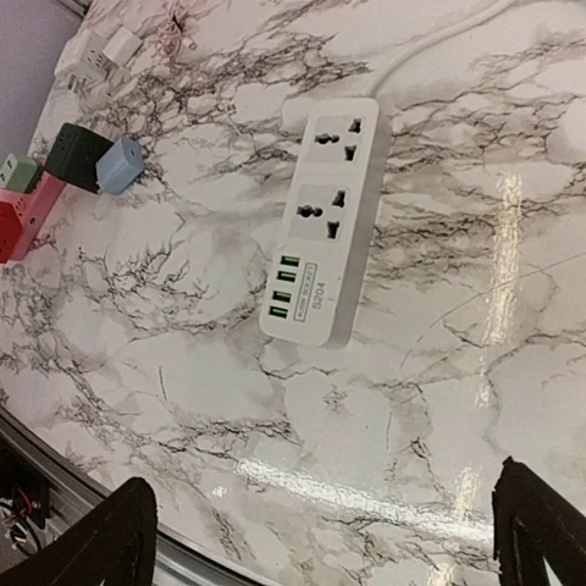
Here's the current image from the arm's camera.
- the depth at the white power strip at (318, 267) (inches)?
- 9.6 inches
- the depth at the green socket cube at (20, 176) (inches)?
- 15.5 inches
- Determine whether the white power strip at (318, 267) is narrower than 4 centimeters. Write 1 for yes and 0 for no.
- 0
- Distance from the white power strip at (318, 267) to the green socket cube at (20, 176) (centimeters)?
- 39.1 centimeters
